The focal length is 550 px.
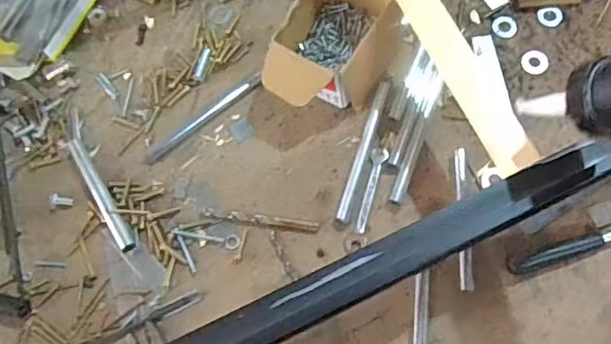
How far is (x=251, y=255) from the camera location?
60.0cm

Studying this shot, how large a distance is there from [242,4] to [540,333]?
518mm

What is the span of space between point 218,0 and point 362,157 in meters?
0.283

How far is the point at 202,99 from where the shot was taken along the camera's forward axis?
66.9 centimetres

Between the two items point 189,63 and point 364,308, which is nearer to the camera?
point 364,308

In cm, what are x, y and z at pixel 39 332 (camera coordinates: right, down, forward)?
(-26.6, 16.1, 59.5)

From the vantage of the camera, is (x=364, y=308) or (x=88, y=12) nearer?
(x=364, y=308)

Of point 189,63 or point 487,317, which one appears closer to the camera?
point 487,317

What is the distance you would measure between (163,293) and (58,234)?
0.136 metres

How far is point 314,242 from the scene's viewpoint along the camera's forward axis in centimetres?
60.0

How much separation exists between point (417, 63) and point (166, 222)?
0.338 m

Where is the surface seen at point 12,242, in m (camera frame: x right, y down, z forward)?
(-0.312, 0.075, 0.634)

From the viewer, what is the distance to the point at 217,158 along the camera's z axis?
644 millimetres

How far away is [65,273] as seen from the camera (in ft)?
2.025

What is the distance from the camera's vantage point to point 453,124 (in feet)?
2.074

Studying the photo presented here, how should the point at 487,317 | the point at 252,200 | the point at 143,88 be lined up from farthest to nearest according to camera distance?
1. the point at 143,88
2. the point at 252,200
3. the point at 487,317

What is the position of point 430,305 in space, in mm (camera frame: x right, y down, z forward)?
(128, 136, 558)

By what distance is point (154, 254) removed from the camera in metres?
0.610

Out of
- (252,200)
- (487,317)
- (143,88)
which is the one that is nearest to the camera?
(487,317)

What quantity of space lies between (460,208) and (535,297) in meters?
0.161

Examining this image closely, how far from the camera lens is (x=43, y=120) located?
67.7cm

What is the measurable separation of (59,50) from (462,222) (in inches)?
20.42

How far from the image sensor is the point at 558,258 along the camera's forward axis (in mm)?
564
